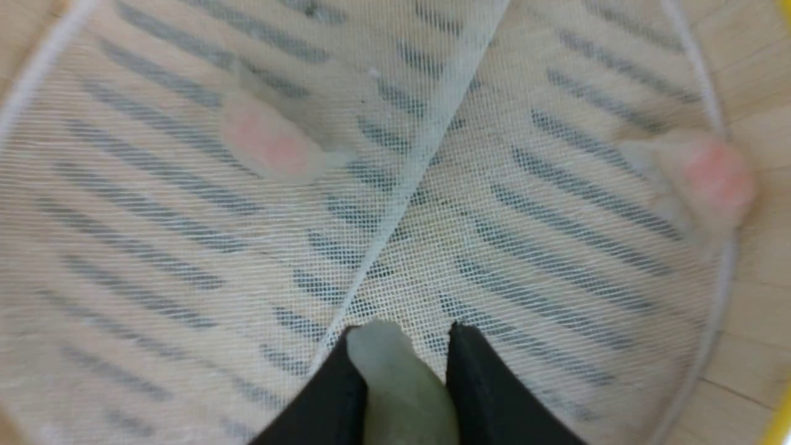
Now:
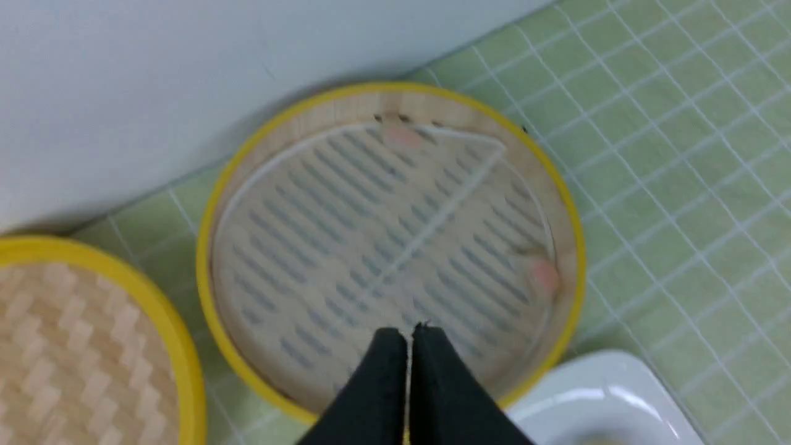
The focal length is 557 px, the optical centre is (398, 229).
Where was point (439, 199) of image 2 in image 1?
[433, 47]
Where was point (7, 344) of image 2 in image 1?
out of view
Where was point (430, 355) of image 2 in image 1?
on the gripper
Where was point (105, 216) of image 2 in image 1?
out of view
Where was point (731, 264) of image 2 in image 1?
out of view
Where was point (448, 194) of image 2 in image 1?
[453, 28]
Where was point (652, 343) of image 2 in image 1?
out of view
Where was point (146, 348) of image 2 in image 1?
out of view
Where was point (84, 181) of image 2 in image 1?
out of view
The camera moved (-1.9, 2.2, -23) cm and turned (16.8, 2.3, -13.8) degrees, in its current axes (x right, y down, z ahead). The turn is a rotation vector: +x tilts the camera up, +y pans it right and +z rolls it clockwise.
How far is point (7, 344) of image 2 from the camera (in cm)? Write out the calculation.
In image 1: out of view, so can't triangulate
Depth by eye: about 36.6 cm
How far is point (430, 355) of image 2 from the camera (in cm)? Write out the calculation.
In image 1: it moves with the camera, so can't triangulate
Depth by eye: about 10.0 cm
